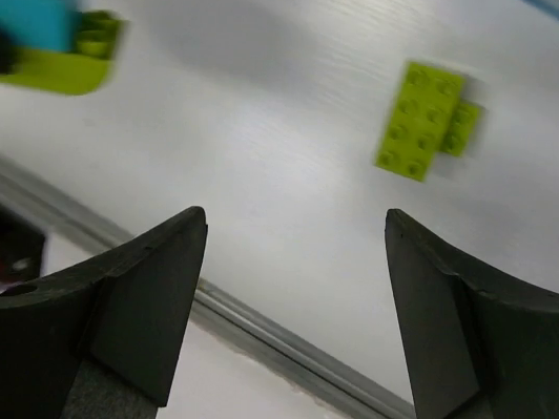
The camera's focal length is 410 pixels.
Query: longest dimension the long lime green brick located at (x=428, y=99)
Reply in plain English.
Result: My estimate is 6.3 centimetres.
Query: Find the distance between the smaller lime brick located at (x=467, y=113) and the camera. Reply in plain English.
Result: That's 24.0 centimetres.
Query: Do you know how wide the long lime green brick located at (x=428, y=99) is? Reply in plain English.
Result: Roughly 3.3 centimetres.
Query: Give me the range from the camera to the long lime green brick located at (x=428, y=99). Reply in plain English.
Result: Roughly 23.2 centimetres from the viewpoint.
